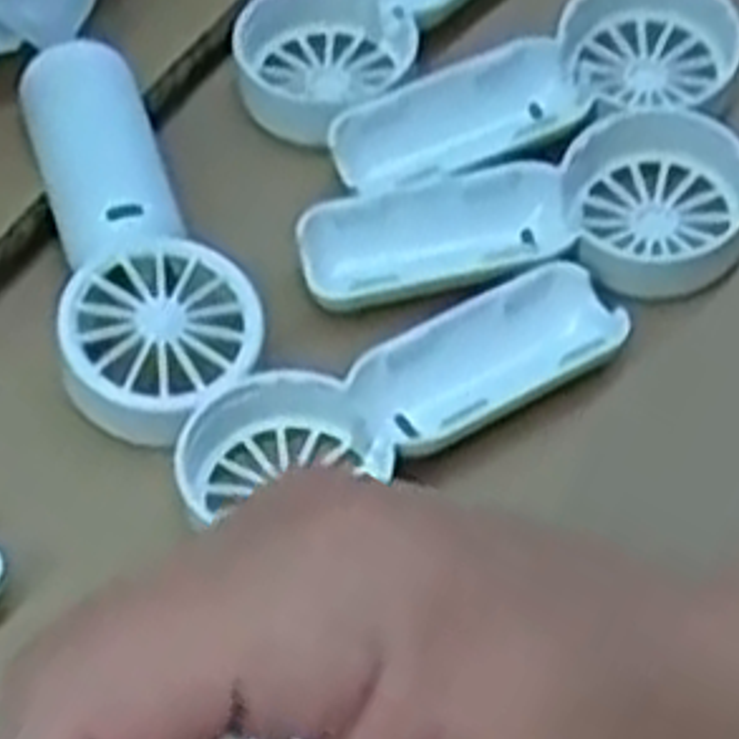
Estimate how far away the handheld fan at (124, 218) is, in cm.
40.2
